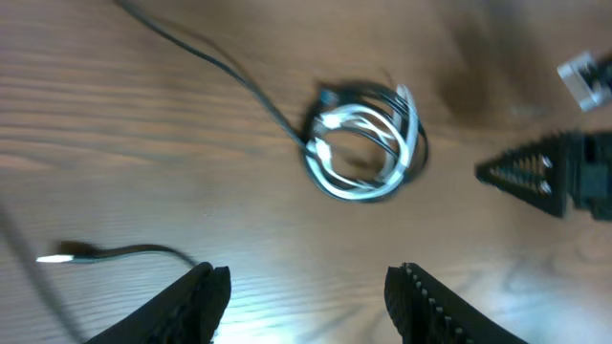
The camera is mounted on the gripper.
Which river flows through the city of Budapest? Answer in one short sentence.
The Danube flows through Budapest.

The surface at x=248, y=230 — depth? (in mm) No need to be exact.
Approximately 313 millimetres.

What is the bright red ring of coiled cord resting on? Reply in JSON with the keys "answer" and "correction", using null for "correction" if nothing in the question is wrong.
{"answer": "a brown surface", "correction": "The coiled ring isn't red; it looks pale bluish-white and black."}

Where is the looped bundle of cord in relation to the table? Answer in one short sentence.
The looped bundle is lying on top of the table.

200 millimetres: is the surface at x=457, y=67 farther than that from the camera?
Yes.

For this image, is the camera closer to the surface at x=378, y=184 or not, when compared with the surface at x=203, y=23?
No.

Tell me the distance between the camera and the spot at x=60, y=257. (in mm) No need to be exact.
Approximately 256 millimetres.

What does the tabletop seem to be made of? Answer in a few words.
Wood, or something wood-like

